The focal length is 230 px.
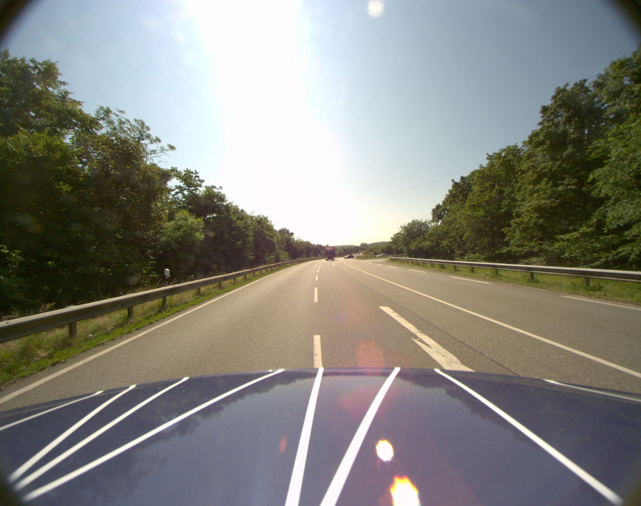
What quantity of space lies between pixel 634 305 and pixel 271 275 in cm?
1764

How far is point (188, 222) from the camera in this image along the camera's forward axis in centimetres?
1402

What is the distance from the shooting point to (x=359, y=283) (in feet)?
39.3

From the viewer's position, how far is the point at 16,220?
7659 mm

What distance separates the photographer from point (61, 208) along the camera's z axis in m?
7.68

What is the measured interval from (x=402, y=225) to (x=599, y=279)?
158ft

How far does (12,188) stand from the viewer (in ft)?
26.0

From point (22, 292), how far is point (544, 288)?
16.0 m

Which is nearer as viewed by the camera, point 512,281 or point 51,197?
point 51,197

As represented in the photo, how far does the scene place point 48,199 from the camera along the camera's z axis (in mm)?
7583

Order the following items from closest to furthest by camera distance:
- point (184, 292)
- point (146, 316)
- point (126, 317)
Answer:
point (126, 317), point (146, 316), point (184, 292)

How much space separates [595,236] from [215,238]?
26.1 meters

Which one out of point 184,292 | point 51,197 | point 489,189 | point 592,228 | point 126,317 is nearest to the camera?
point 126,317

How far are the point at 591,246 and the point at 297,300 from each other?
1617 centimetres

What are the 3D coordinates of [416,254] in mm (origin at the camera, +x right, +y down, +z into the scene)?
(20576, -327, 48968)

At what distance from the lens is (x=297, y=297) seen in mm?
8616

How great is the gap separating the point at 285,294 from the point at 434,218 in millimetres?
56566

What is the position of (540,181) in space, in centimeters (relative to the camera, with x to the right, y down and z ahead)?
(1637, -552, 1681)

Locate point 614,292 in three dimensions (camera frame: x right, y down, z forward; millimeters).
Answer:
(10071, 1285, 7748)

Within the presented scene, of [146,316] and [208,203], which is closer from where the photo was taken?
[146,316]

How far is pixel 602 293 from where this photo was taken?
709cm

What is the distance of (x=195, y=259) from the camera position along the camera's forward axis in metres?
16.5

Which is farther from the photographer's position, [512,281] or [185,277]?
[185,277]
